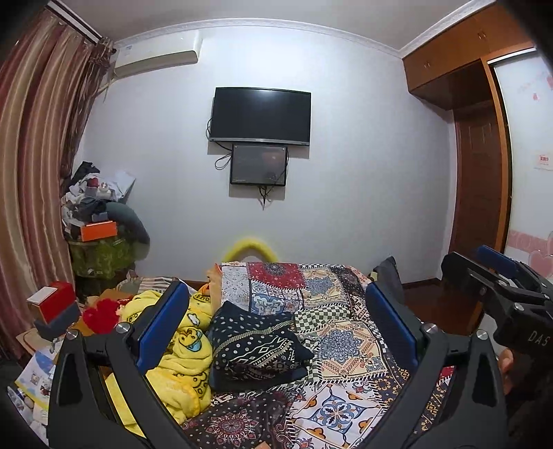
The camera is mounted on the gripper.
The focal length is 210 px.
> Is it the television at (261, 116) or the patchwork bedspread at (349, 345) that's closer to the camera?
Closer: the patchwork bedspread
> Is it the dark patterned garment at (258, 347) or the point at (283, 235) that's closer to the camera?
Closer: the dark patterned garment at (258, 347)
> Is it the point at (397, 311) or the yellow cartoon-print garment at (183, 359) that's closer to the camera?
Closer: the point at (397, 311)
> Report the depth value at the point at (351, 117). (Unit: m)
Maybe 1.537 m.
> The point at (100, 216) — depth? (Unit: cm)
Maybe 102.6 cm.
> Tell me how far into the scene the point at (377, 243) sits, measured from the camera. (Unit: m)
Looks like 1.756 m.
